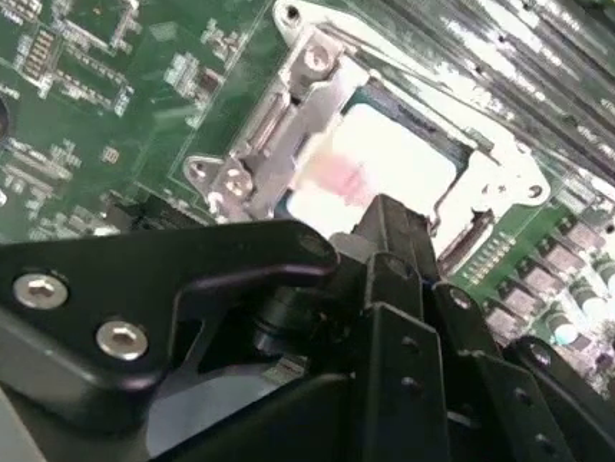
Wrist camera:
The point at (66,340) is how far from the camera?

About 6.8 cm

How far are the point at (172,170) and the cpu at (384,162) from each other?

About 6.9 cm

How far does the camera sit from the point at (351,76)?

About 16.6 cm

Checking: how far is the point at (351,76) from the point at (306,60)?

About 1.4 cm

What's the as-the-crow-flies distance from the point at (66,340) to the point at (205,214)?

About 13.0 cm

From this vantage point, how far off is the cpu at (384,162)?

About 17.6 cm

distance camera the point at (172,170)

About 19.0 cm

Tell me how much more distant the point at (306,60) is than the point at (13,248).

About 8.9 cm

